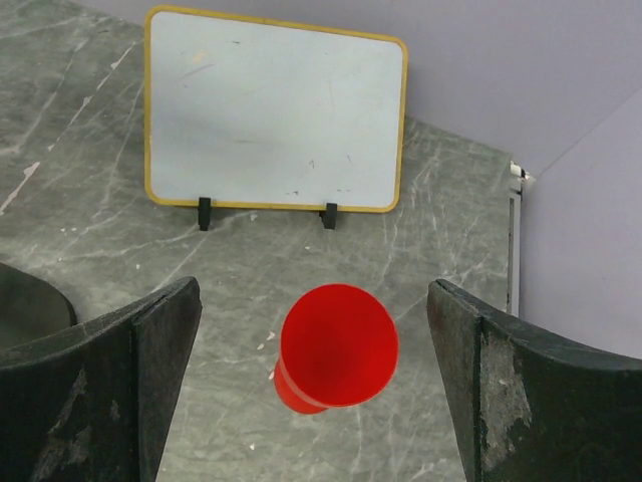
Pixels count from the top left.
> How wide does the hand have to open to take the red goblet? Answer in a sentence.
Side to side, the width of the red goblet is about 0.09 metres.
